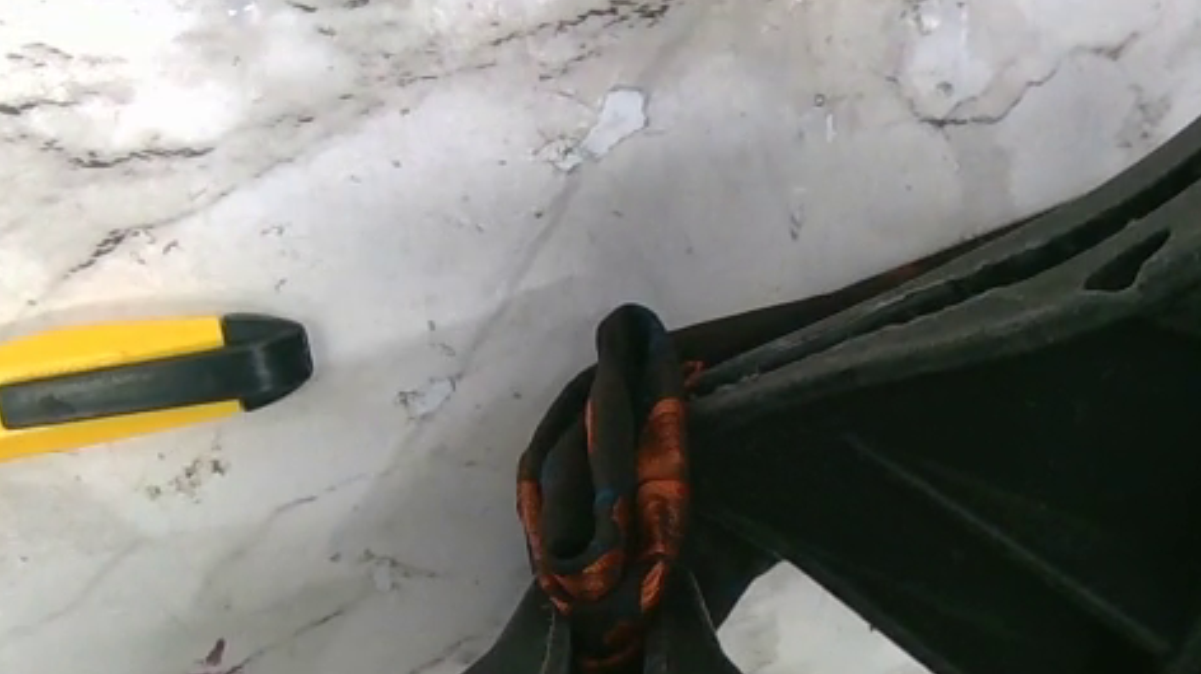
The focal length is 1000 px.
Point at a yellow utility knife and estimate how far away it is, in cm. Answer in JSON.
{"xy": [52, 390], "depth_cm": 12.9}
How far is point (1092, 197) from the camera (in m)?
0.129
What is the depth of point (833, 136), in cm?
17.7
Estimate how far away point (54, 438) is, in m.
0.133
